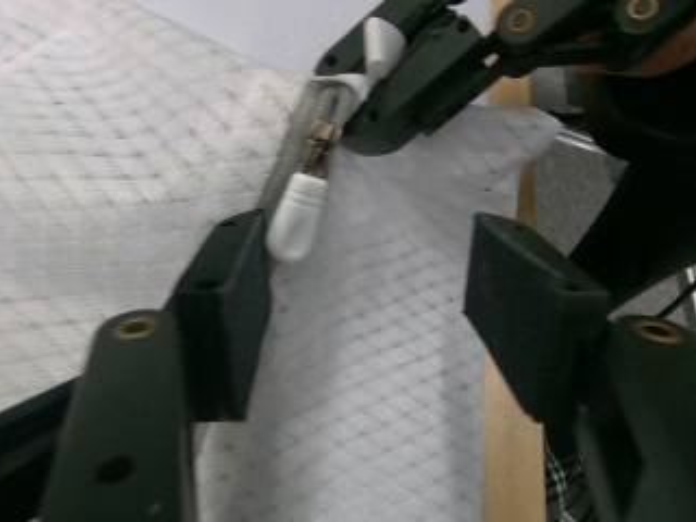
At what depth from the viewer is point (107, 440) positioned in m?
0.051

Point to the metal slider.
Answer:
(318, 142)

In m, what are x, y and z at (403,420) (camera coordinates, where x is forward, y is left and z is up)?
(0.138, -0.016, -0.047)

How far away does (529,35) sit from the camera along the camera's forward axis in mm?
108

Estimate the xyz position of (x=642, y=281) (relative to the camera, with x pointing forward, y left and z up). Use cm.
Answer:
(33.1, -20.5, -1.4)

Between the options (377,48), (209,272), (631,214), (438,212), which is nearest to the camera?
(209,272)

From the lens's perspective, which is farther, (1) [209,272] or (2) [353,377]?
(2) [353,377]

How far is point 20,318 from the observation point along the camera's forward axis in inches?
5.19

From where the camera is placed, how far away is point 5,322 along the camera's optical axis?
13.0 centimetres

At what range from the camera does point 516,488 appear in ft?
0.501

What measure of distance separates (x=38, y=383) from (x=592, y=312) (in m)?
0.131

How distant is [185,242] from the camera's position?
138mm

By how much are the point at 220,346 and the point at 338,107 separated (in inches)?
3.21

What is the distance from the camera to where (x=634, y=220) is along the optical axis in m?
0.285

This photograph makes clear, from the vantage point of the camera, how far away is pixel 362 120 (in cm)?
12.9

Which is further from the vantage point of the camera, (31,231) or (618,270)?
(618,270)

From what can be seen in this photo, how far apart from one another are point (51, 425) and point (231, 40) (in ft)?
0.630

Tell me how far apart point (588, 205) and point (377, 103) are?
1132 mm
